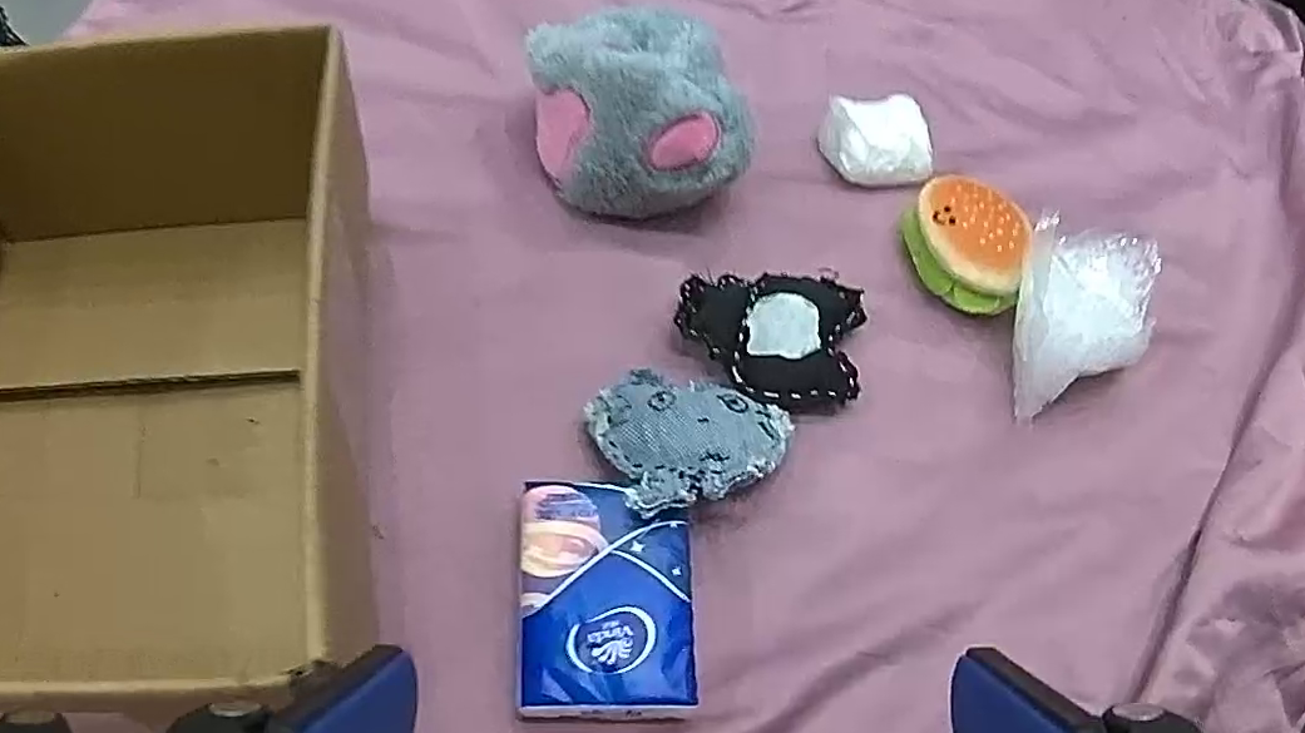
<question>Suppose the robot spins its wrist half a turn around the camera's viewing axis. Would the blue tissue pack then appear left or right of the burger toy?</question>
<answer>right</answer>
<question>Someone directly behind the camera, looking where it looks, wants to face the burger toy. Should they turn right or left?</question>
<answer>right</answer>
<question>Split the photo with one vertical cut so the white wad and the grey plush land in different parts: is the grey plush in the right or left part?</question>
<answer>left</answer>
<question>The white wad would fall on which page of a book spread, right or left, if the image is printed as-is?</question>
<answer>right</answer>
